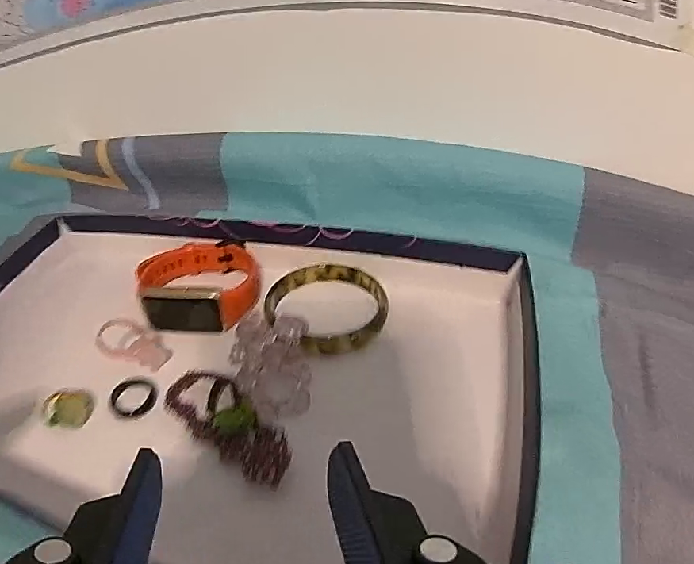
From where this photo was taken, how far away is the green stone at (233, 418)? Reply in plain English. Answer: Estimated at 7.2 inches.
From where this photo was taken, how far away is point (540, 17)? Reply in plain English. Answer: Estimated at 10.0 inches.
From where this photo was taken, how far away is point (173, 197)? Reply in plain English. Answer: Estimated at 14.7 inches.
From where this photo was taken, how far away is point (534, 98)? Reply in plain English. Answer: Estimated at 11.2 inches.
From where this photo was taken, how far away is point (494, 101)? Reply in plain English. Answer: Estimated at 11.6 inches.
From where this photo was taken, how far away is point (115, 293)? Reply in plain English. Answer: Estimated at 10.4 inches.
